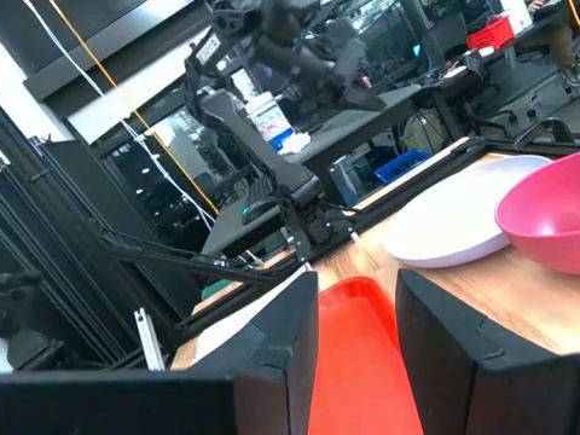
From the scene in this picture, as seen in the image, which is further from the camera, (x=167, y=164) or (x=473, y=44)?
(x=167, y=164)

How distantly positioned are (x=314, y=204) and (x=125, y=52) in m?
3.311

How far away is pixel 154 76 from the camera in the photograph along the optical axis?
11.397ft

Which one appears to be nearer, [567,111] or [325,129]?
[325,129]

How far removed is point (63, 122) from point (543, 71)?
13.868ft

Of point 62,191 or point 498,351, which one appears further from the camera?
point 62,191

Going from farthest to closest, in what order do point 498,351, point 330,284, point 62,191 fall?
point 62,191, point 330,284, point 498,351

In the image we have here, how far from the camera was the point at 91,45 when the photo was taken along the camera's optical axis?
3296 mm

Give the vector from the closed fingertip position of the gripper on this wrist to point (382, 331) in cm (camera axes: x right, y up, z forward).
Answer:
(8.9, -11.4, 33.9)

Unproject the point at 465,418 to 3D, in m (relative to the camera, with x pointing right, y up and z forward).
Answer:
(0.029, -0.033, 0.062)

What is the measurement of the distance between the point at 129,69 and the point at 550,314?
3745 mm

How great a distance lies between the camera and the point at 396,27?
3.466 metres

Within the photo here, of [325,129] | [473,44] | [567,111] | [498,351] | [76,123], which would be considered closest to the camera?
[498,351]

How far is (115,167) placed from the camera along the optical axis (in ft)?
11.854

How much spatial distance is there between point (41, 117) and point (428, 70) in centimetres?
312.0

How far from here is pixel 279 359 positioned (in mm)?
60

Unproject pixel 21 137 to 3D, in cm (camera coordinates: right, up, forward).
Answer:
(-46.1, 13.8, 70.4)

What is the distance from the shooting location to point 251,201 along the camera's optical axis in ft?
4.156

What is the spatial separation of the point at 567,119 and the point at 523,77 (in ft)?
2.059

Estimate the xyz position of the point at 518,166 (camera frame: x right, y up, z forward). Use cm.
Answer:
(34.1, 7.6, 55.8)

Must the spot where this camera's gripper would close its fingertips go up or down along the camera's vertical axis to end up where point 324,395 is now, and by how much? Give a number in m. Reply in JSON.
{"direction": "down", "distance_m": 0.169}

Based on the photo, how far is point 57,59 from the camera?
3284 mm

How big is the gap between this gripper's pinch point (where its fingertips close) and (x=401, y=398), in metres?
0.290

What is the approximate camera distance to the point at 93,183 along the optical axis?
2979 millimetres

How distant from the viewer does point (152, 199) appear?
145.52 inches

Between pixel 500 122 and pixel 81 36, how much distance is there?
143.77 inches

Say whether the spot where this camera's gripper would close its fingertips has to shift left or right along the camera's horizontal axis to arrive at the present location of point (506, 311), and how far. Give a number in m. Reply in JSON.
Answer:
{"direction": "right", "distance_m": 0.191}
